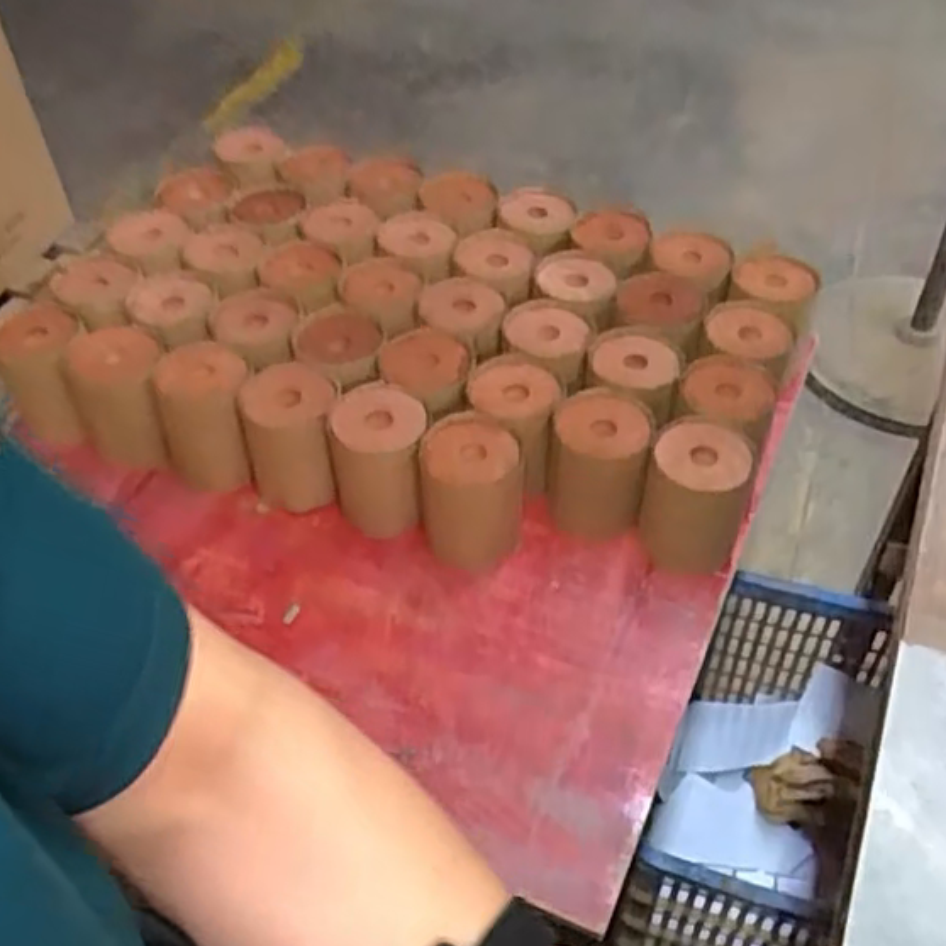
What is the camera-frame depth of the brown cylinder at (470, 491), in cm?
83.5
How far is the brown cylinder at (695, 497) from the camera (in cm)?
83.5
